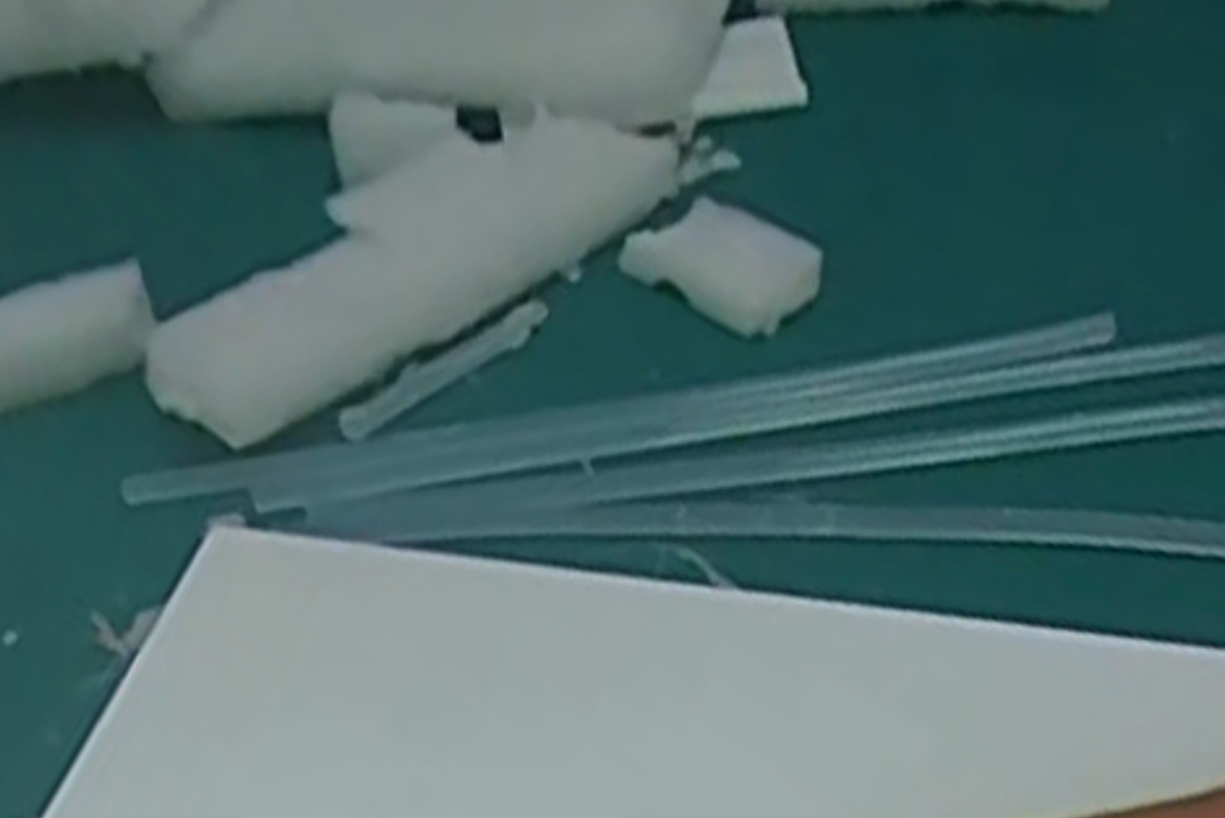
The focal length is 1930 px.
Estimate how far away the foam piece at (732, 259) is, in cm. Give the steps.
Edge pixels: (639, 230), (796, 314)
Physical size ≈ 5.0 cm
Apparent size = √((796 − 639)² + (314 − 230)²) = 178 px
Depth = focal length × physical size ÷ apparent size = 1930 × 5.0 ÷ 178 = 54.2 cm
